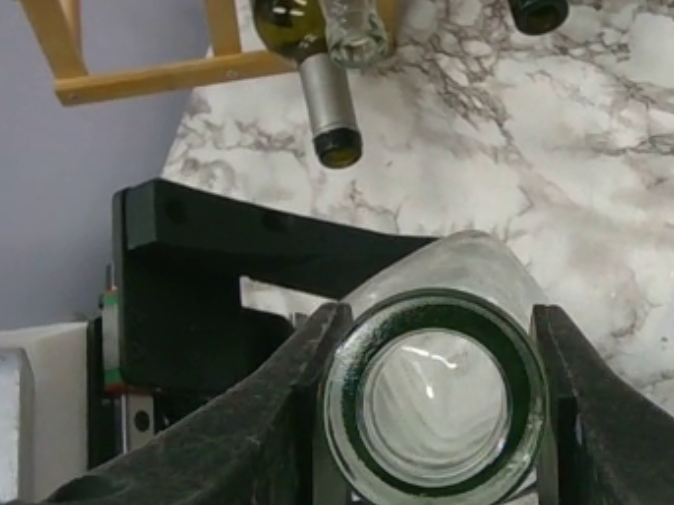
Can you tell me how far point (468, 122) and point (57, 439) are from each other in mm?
374

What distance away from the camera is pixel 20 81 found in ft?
2.471

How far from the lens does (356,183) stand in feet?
2.032

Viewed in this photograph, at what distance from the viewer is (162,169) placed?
0.857 metres

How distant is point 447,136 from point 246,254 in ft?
1.042

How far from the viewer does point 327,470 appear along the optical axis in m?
0.119

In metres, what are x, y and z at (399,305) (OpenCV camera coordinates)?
(0.009, 0.008, 0.123)

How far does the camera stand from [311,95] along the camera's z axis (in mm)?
529

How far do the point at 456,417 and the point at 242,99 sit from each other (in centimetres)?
64.9

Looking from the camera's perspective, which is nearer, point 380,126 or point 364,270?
point 364,270

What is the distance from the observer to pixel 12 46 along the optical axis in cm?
73.9

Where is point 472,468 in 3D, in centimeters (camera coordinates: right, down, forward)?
(1.9, 3.0, 11.7)

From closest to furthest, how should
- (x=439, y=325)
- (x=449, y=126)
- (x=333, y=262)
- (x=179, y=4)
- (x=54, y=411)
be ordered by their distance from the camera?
(x=439, y=325), (x=54, y=411), (x=333, y=262), (x=449, y=126), (x=179, y=4)

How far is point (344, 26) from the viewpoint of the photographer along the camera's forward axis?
1.439 ft

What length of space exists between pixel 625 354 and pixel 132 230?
0.284 metres

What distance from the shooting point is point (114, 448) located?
10.02 inches

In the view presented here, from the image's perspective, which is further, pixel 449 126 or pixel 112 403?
pixel 449 126

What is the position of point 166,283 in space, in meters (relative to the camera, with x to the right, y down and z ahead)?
(-0.050, 0.009, 0.272)

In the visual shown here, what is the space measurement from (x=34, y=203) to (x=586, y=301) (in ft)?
1.712

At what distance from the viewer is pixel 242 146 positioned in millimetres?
729

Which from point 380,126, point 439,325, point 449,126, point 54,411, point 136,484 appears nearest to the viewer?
point 136,484

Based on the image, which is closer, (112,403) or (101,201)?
(112,403)

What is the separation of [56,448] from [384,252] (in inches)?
4.42
